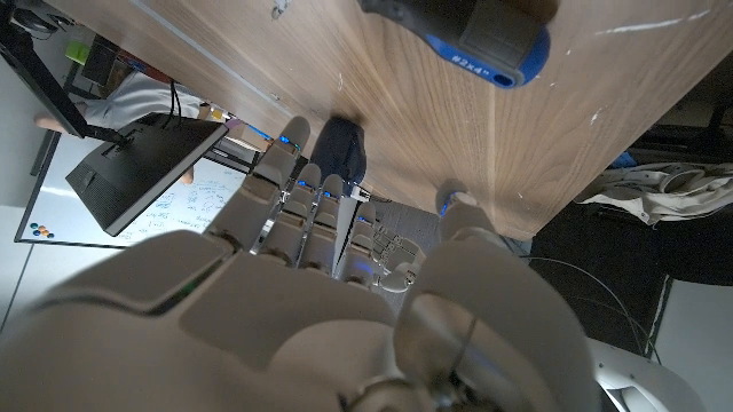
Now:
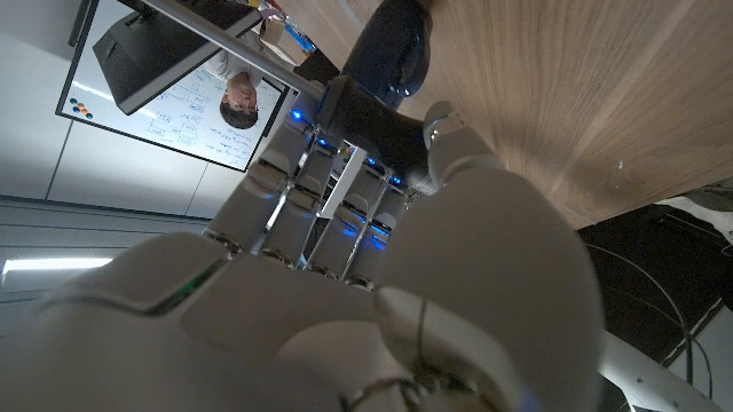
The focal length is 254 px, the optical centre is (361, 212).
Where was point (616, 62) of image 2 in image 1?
[478, 146]
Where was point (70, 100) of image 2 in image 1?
[30, 225]
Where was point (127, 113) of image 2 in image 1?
[113, 235]
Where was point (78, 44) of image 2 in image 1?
[40, 172]
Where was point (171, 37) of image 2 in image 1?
[149, 160]
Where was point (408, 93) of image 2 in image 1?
[356, 183]
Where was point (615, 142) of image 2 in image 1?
[508, 183]
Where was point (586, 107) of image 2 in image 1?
[479, 166]
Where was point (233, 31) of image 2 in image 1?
[205, 145]
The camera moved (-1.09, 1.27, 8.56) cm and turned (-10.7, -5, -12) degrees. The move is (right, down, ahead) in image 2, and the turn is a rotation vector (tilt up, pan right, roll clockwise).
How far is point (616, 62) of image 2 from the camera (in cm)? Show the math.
In image 1: (478, 146)
Lens distortion: small, but non-square pixels can throw off triangulation
Estimated depth ~ 20.4 cm
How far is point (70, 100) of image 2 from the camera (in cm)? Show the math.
In image 1: (30, 225)
Lens distortion: small, but non-square pixels can throw off triangulation
Estimated depth ~ 147.9 cm
